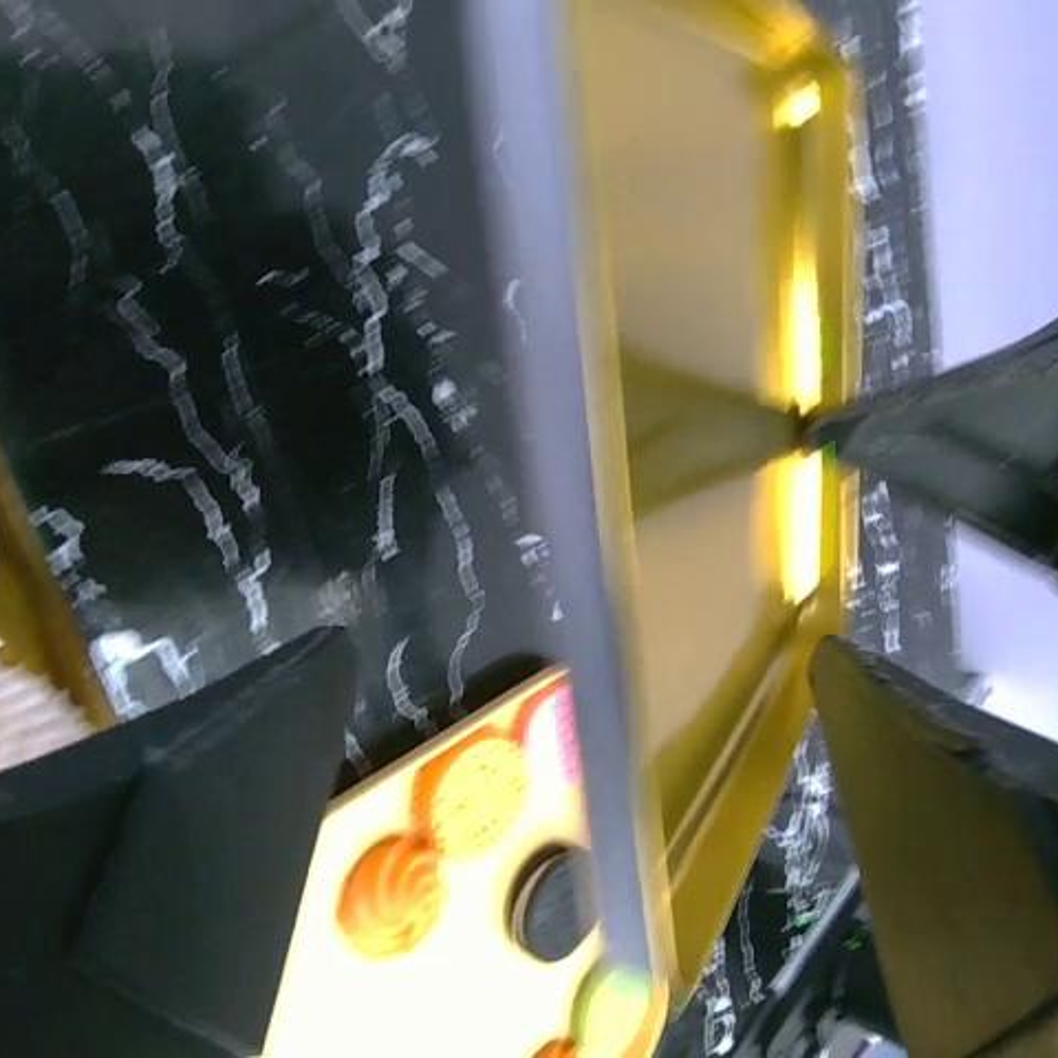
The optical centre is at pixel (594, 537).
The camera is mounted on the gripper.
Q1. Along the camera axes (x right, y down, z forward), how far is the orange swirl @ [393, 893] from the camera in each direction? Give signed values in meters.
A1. [-0.068, 0.120, 0.288]

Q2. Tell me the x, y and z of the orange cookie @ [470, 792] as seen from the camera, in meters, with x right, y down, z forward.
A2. [-0.045, 0.092, 0.310]

